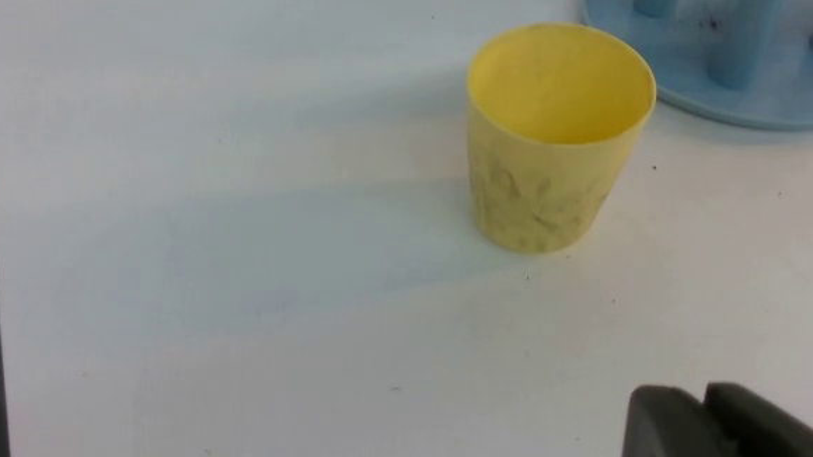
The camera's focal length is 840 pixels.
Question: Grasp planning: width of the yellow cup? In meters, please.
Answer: 0.071 m.

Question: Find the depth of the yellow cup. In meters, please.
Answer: 0.402 m.

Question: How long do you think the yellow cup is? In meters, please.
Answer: 0.102 m.

